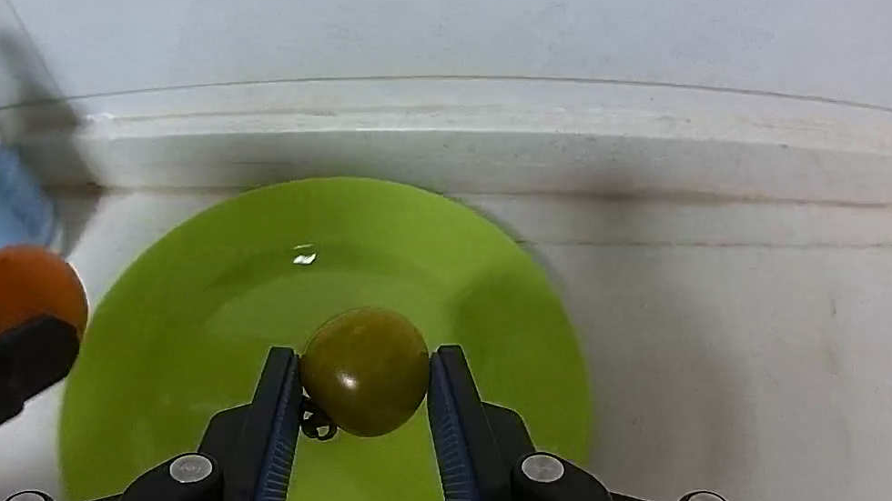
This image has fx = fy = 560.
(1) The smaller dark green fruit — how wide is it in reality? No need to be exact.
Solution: 3 cm
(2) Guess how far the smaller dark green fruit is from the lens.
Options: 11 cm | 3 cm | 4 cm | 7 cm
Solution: 11 cm
